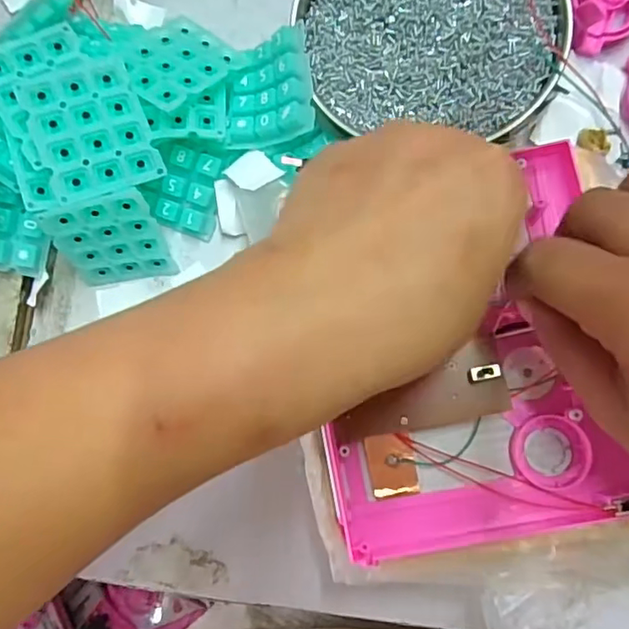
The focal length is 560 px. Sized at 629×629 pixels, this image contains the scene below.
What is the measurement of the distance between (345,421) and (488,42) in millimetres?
203

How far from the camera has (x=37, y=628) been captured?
31.40 inches

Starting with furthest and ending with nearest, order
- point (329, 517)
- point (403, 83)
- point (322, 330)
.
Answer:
point (403, 83) → point (329, 517) → point (322, 330)

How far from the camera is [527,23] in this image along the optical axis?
28.5cm

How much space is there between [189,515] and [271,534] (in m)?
0.044

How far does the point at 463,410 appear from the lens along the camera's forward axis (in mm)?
242

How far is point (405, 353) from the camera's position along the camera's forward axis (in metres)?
0.155

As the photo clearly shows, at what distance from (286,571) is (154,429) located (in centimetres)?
17.6

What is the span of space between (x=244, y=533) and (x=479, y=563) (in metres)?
0.114

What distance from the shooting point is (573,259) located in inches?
6.86

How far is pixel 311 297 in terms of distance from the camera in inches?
5.81

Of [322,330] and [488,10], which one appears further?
[488,10]

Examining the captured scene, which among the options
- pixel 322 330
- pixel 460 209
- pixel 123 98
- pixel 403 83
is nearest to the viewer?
pixel 322 330

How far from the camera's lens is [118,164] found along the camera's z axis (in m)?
0.263

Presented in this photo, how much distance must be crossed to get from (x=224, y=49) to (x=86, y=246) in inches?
4.88

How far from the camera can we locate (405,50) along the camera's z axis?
0.301 m

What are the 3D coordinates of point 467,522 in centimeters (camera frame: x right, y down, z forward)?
(6.4, 8.8, 23.7)

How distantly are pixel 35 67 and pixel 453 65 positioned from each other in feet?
0.676

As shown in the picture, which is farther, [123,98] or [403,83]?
[403,83]

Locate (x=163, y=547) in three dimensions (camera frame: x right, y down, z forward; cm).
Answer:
(-7.6, 11.8, 28.4)

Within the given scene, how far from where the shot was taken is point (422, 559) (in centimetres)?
24.1

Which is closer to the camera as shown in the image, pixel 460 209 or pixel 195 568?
pixel 460 209

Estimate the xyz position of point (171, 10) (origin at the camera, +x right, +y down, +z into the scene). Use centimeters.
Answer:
(-8.2, -17.4, 32.2)
